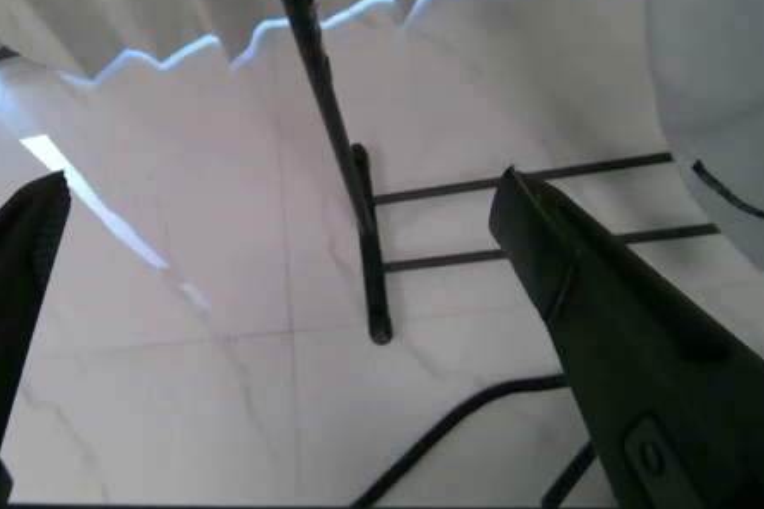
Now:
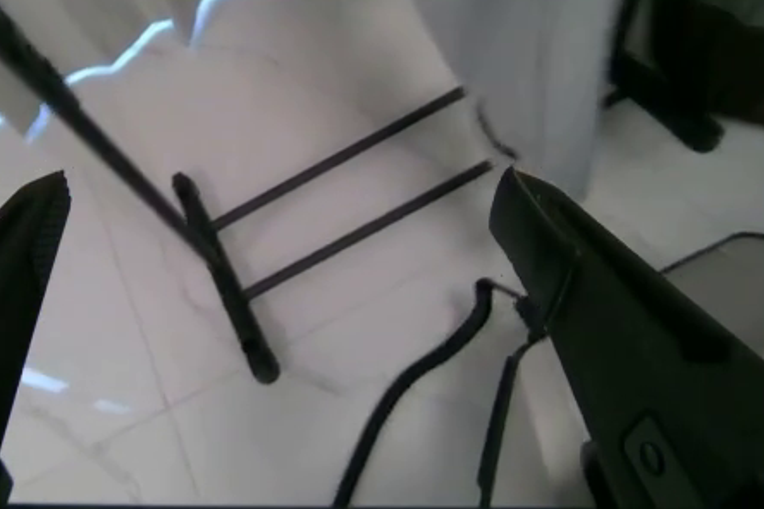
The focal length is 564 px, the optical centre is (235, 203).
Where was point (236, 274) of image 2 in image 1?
[381, 247]
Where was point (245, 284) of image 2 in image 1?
[386, 258]
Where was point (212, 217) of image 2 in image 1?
[375, 193]
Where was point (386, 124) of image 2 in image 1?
[564, 164]
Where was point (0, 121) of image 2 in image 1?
[213, 42]
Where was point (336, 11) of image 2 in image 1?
[555, 37]
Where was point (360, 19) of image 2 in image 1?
[576, 54]
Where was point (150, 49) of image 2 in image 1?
[363, 17]
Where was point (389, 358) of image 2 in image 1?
[490, 365]
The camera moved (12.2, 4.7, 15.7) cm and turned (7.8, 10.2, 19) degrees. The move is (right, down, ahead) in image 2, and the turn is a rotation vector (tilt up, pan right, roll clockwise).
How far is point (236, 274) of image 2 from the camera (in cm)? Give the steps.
Match in image 1: (381, 247)
Lens distortion: small
With the camera's turn undone = (381, 247) rotated by (-7.8, -10.2, -19) degrees = (299, 288)
Shift in x = 299 - 236 = 63 px
Pixels from centre = 299 - 235 = 64 px
Depth = (focal length * move right - pixels from centre * move ahead) / shift = (564 * 12.2 - 64 * 15.7) / 63 = (6880.8 - 1004.8) / 63 = 5876 / 63 = 93.3 cm
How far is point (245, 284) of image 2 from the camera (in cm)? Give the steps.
Match in image 1: (386, 258)
Lens distortion: small
With the camera's turn undone = (386, 258) rotated by (-7.8, -10.2, -19) degrees = (307, 297)
Shift in x = 307 - 245 = 62 px
Pixels from centre = 307 - 235 = 72 px
Depth = (focal length * move right - pixels from centre * move ahead) / shift = (564 * 12.2 - 72 * 15.7) / 62 = (6880.8 - 1130.4) / 62 = 5750.4 / 62 = 92.7 cm
